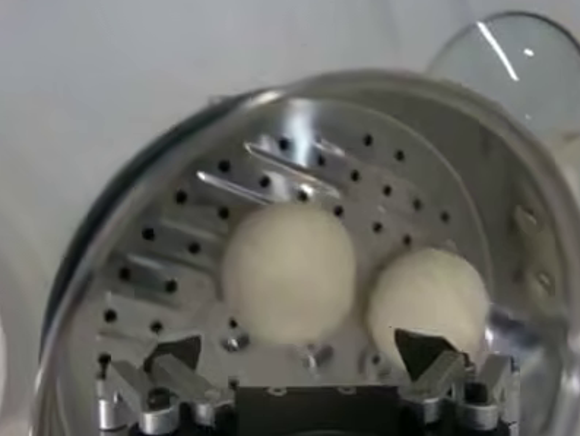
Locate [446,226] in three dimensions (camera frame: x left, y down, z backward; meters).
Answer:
(-0.103, 0.005, -0.321)

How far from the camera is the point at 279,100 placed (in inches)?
7.32

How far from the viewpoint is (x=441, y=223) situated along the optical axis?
319 mm

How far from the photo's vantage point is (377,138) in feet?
0.953

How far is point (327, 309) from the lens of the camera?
0.245 meters

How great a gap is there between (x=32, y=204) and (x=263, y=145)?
7.75 inches

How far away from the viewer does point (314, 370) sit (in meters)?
0.294

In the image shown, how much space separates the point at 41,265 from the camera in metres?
0.355

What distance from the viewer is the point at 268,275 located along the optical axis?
235 millimetres

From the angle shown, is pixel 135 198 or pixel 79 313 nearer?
pixel 135 198

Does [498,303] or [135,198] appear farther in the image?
[498,303]

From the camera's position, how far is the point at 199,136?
0.174 meters

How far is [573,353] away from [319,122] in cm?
20.2

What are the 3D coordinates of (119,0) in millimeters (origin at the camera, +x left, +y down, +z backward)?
(126, -160, -355)

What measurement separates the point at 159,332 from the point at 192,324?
0.058 ft

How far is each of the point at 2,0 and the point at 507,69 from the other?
464 millimetres

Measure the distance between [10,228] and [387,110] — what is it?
10.89 inches

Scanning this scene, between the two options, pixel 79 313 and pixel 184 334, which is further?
pixel 184 334

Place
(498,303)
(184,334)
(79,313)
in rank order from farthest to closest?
(498,303) > (184,334) > (79,313)

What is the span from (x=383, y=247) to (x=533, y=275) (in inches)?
3.83

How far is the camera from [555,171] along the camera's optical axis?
254 millimetres

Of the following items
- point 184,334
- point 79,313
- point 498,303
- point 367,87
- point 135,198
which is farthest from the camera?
point 498,303

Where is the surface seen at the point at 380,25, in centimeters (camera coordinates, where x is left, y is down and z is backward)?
(-8.3, -17.5, -44.6)
